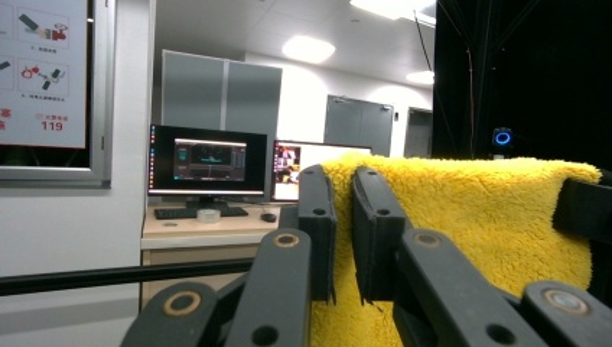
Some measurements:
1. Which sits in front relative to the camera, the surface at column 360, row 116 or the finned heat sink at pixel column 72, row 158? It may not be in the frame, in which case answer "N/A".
N/A
2. Is the camera more than 0.2 meters away from the towel at pixel column 468, row 217? Write 1 for yes and 0 for no. It may not be in the frame, in which case answer "N/A".
0
